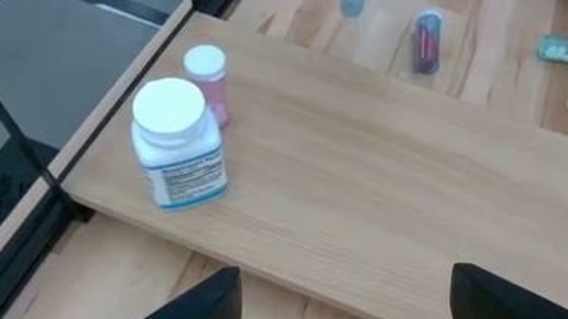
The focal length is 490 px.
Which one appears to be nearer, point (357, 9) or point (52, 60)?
point (357, 9)

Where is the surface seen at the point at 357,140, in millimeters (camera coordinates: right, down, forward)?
(55, -14, 369)

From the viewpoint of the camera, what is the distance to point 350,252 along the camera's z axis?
31.7cm

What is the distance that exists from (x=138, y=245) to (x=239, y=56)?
17.1cm

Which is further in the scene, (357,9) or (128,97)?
(357,9)

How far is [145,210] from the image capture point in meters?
0.330

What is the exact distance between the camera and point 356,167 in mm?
355

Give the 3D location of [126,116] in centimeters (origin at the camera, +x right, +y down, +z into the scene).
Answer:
(-11.6, -3.1, 37.2)

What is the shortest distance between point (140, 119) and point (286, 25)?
27.2 cm

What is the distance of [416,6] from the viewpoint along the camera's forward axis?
1.735 feet

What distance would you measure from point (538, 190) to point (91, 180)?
317 millimetres

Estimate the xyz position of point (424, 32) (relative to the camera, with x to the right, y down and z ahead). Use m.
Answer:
(0.135, -0.121, 0.480)

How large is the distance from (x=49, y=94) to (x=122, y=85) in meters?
1.225

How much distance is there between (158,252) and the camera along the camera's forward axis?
0.361 m

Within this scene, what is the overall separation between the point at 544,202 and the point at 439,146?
0.084 m

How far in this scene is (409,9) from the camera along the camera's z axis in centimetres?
52.5

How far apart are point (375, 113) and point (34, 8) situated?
5.585 ft

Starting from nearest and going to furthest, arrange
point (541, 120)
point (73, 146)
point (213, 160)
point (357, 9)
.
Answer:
point (213, 160), point (73, 146), point (541, 120), point (357, 9)

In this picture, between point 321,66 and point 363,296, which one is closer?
point 363,296

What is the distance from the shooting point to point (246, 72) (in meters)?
0.404

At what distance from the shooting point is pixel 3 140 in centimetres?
143.1

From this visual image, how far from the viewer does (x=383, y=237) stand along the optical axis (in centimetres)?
32.4

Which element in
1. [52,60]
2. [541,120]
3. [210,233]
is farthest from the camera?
[52,60]
